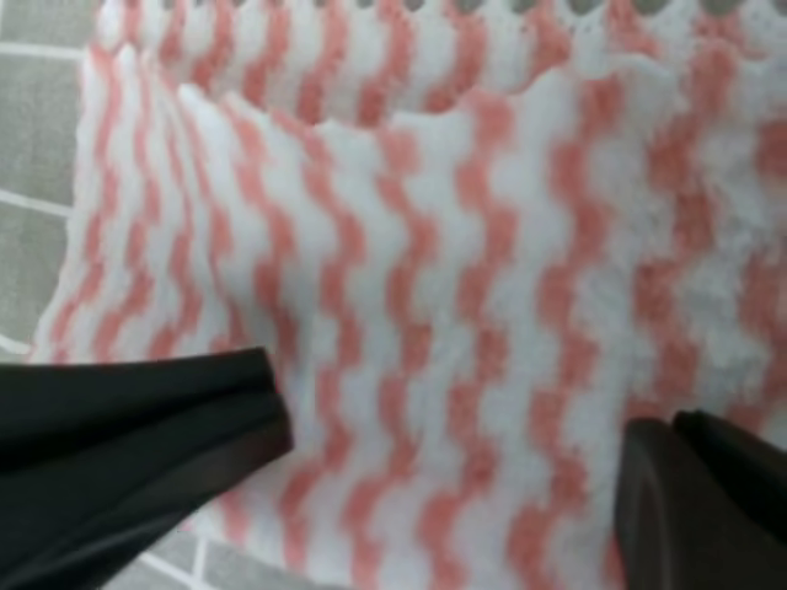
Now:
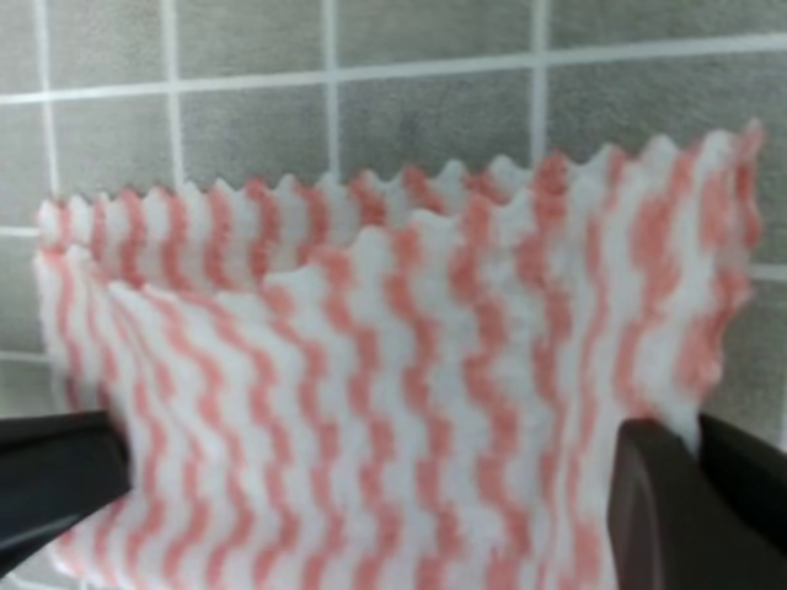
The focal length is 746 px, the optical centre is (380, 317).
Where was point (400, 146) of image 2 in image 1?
out of view
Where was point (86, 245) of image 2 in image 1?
[154, 51]
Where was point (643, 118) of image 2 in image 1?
out of view
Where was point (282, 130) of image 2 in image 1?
out of view
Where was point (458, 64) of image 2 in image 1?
out of view
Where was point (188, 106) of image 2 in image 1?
out of view
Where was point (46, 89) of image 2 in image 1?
out of view
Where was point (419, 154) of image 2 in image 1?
out of view
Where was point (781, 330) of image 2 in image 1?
out of view
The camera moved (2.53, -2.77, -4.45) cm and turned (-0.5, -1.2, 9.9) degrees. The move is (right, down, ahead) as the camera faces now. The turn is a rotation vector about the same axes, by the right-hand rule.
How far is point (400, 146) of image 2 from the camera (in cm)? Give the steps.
In image 1: out of view, so can't triangulate
Estimated depth ≈ 16.6 cm
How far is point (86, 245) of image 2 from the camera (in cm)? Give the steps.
In image 1: (154, 51)
Lens distortion: small
Corrected for the turn = (154, 51) rotated by (0.5, 1.2, -9.9) degrees = (128, 87)
Shift in y = 87 − 245 = -158 px
Pixels from centre = 87 − 317 = -230 px
Depth = (focal length × move down − pixels from centre × move ahead) ÷ shift = (746 × (-2.77) − (-230) × (-4.45)) ÷ (-158) = (-2066.42 − 1023.5) ÷ (-158) = -3089.92 ÷ (-158) = 19.6 cm
